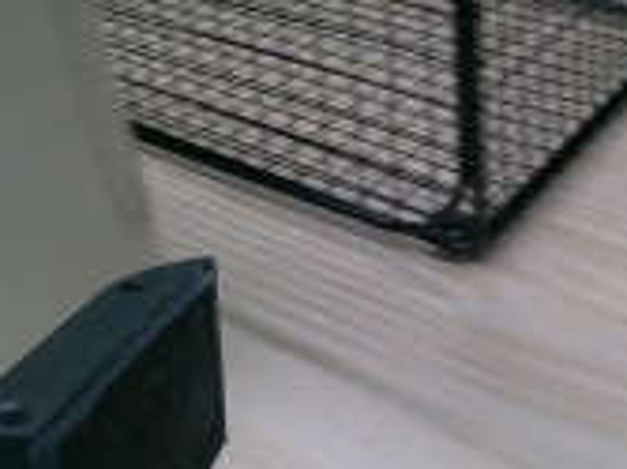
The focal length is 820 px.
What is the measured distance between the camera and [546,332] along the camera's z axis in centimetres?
22.3

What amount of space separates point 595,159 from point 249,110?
141 millimetres

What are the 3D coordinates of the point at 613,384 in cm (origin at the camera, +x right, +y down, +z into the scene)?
(7.9, 4.0, 20.5)

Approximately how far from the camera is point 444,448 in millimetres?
197

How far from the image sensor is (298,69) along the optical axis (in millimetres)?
366

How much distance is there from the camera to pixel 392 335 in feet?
0.76

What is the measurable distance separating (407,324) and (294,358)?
3.3cm

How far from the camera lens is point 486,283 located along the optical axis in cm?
24.3

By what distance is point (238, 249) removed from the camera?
0.27 meters

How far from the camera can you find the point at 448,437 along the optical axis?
0.20 meters

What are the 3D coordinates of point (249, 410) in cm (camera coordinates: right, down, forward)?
(-1.5, 4.6, 21.6)

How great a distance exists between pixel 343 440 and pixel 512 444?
0.04 m

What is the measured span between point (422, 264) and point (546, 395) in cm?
6.4

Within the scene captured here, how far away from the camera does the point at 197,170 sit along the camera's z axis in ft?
1.03

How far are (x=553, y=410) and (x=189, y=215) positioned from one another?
145 mm

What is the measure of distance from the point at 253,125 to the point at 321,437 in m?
0.16

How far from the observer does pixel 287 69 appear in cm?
36.7

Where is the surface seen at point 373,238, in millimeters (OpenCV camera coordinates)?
(20, 1, 268)
